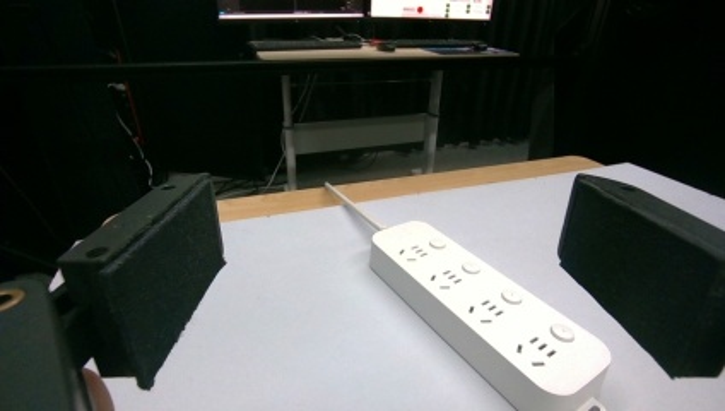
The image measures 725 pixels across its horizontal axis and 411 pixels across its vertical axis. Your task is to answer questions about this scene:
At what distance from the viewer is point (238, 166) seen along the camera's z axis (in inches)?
80.31

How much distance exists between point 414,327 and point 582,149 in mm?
1271

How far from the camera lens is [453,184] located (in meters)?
0.591

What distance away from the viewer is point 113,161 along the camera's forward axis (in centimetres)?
133.2

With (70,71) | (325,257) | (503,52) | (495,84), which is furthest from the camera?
(495,84)

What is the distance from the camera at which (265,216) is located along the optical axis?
0.451 meters

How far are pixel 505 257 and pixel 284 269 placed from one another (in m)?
0.225

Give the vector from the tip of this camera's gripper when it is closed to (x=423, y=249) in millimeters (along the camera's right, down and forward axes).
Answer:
(46, 38, 232)

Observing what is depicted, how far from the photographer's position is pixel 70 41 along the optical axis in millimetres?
1141

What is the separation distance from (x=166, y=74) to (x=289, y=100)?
0.586 metres

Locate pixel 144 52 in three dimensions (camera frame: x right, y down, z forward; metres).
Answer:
(-1.011, -0.711, 1.706)

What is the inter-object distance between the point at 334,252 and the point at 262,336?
12.4 cm

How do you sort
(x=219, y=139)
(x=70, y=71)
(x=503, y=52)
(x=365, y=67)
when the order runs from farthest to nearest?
(x=219, y=139) → (x=503, y=52) → (x=365, y=67) → (x=70, y=71)

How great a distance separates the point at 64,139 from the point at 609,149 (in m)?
1.778

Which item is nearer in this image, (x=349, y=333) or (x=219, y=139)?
(x=349, y=333)

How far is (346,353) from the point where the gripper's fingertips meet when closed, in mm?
194

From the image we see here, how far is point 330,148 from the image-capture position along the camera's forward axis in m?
1.957

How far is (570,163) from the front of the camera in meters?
0.678

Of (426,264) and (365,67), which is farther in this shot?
(365,67)

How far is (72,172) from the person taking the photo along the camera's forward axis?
4.141ft

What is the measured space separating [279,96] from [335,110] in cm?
32.6

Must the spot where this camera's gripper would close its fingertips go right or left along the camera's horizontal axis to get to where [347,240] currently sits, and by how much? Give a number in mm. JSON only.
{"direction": "left", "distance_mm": 26}

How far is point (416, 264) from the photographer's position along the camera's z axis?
1.058 ft

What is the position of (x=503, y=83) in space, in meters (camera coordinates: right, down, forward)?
(0.933, -0.812, 2.449)

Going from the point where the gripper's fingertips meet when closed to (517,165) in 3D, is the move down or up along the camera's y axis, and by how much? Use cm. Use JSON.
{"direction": "up", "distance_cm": 7.5}

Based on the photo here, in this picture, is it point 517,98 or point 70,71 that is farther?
point 517,98

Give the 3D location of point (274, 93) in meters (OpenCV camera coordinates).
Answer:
(-0.473, -0.602, 1.985)
